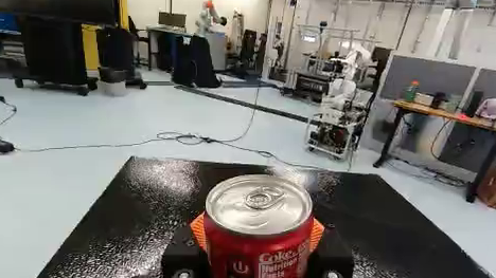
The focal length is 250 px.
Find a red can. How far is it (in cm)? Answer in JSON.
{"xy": [248, 239], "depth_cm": 11.1}
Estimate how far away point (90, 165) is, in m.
1.886
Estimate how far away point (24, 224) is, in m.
1.263
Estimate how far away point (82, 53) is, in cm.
349.8
